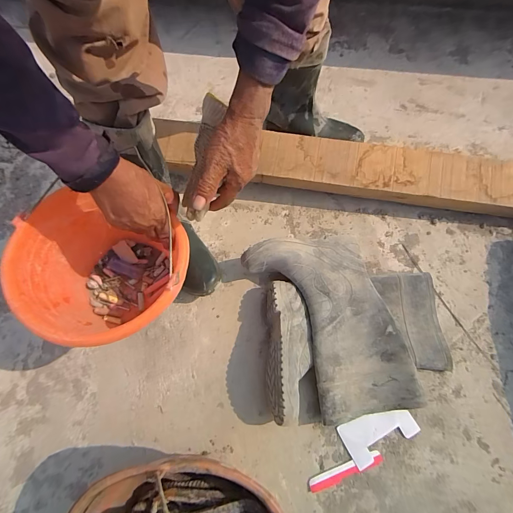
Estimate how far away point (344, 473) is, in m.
0.523
